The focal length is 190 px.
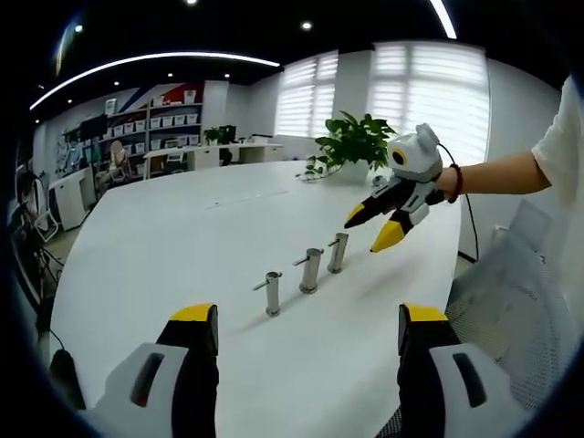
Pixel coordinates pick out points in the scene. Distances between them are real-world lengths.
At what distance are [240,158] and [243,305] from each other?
4246mm

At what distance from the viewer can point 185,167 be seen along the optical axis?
368.6 cm

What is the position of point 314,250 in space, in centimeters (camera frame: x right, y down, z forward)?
(1.2, 3.6, 24.9)

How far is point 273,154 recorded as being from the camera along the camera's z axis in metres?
3.285

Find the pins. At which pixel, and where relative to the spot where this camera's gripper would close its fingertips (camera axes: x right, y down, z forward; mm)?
(310, 271), offset (4, 6, 133)

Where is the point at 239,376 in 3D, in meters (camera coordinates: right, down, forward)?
(-0.065, 0.153, 0.138)

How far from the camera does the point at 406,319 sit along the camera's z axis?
0.277 feet

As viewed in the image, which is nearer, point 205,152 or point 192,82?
point 205,152

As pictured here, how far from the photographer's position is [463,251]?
5.767 ft

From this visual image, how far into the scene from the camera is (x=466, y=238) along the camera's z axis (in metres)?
1.709

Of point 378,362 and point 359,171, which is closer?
point 378,362

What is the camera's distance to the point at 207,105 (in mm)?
4015

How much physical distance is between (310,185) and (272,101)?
4.414 m

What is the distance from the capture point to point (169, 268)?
0.846 ft

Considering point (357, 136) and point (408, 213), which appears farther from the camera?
point (357, 136)

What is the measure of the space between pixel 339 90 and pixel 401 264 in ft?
10.597

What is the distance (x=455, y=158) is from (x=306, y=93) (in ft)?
9.778

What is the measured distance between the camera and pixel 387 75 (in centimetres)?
198.4
